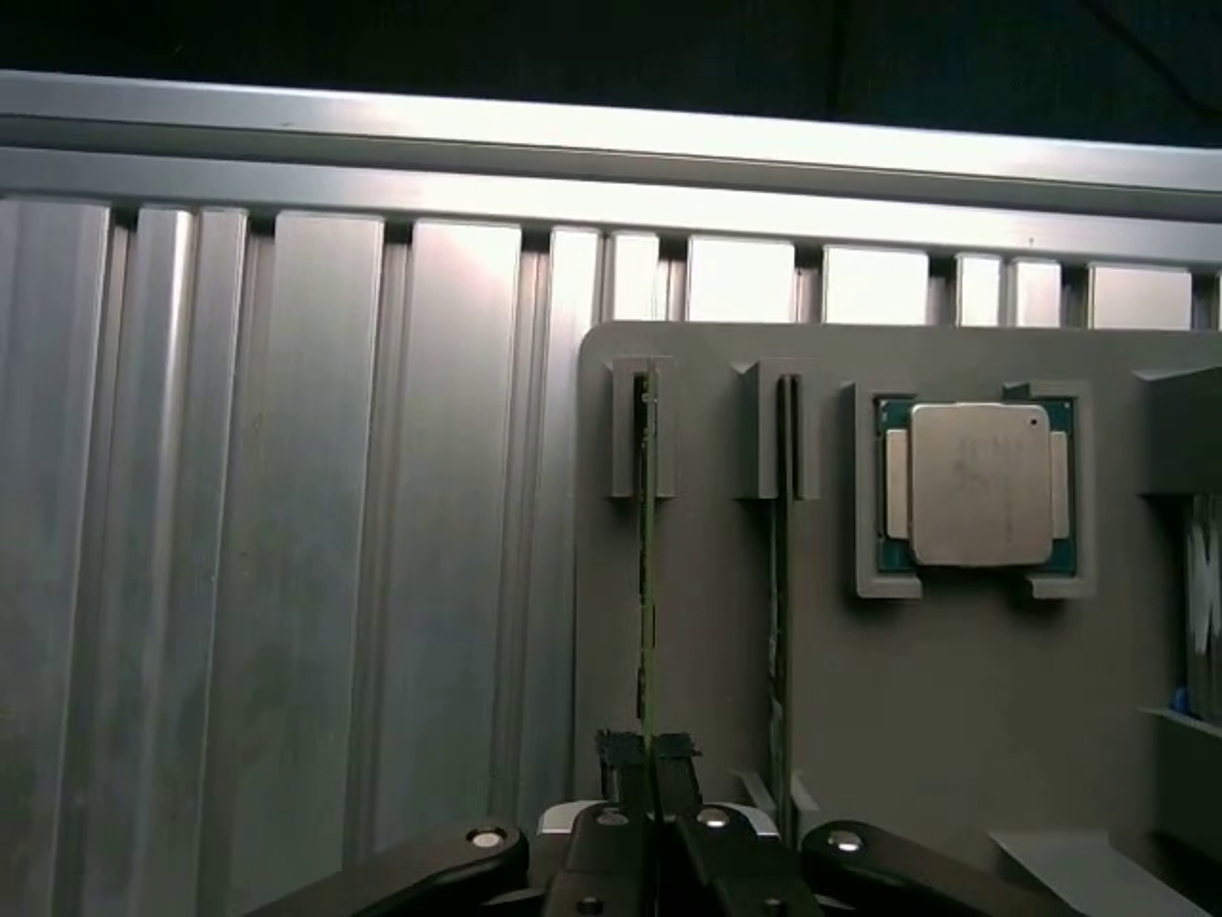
Do you know how wide the square silver processor at pixel (982, 457) is?
Answer: 0.038 m.
Estimate the distance from the camera to the square silver processor at pixel (982, 457).
Answer: 0.197 m.
